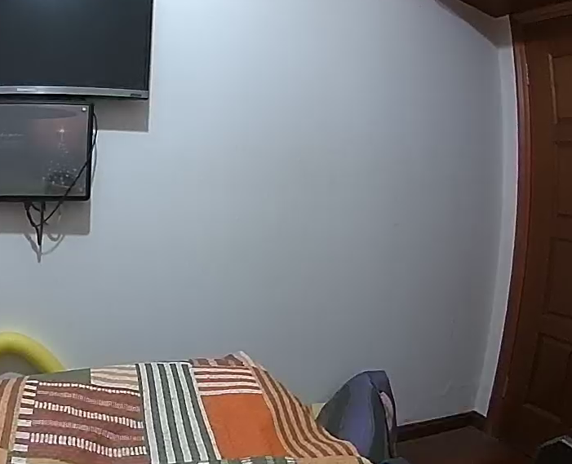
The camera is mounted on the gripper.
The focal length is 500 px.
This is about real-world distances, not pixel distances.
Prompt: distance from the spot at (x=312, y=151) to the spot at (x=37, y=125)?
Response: That's roughly 0.93 m.

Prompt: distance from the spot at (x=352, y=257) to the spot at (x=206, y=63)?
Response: That's roughly 0.87 m.

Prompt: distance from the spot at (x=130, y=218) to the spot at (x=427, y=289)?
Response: That's roughly 1.28 m.

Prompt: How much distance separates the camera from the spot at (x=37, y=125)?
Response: Looks like 1.27 m.

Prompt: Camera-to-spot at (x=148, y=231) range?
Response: 1.52 m or so.

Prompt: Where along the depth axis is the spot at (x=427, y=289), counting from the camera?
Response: About 2.10 m.

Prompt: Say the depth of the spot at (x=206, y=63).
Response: Close to 1.59 m.

